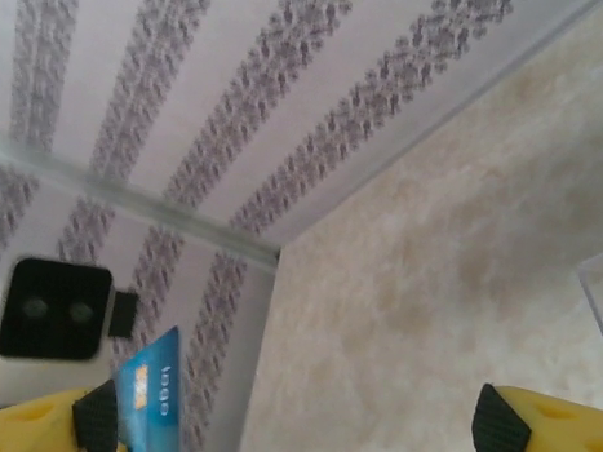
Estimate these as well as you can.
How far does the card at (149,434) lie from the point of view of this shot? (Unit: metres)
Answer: 0.125 metres.
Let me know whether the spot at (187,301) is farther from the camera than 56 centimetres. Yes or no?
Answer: Yes.
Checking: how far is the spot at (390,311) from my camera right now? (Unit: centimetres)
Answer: 56.7 centimetres.
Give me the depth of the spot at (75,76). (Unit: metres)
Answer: 0.699 metres.
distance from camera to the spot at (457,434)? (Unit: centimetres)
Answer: 41.5 centimetres.
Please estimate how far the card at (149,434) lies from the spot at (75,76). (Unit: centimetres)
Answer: 68.9 centimetres.
